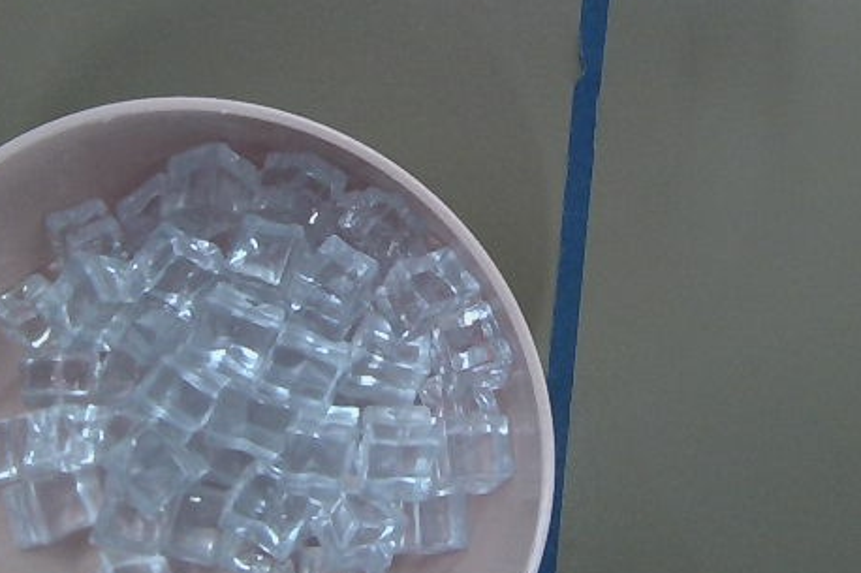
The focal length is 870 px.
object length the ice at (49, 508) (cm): 3.1
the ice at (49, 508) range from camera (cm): 28.8
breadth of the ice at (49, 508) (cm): 2.2
